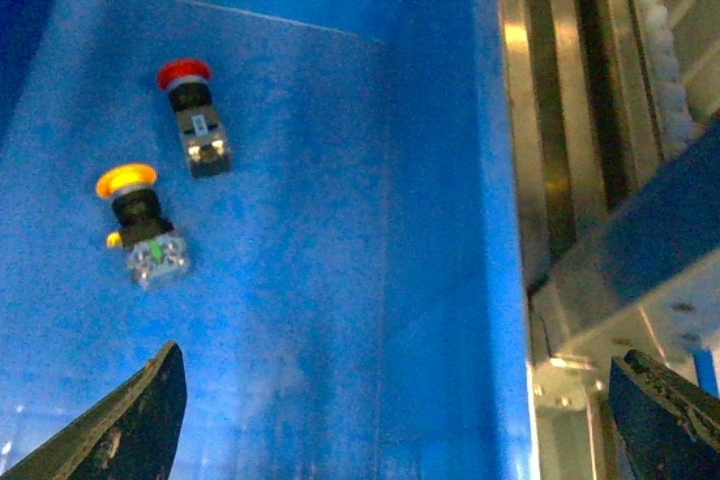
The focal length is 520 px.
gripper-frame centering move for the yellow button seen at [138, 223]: 14.3 centimeters left, 7.8 centimeters down.
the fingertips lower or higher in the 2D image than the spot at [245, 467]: Higher.
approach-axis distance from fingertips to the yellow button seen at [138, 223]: 21.5 centimeters.
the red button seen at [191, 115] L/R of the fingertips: Left.
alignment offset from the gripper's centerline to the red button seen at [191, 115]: 11.9 centimeters left, 2.7 centimeters down.
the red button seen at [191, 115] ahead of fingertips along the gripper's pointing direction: 27.7 centimeters.
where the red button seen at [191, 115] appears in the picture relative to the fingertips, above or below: Above.
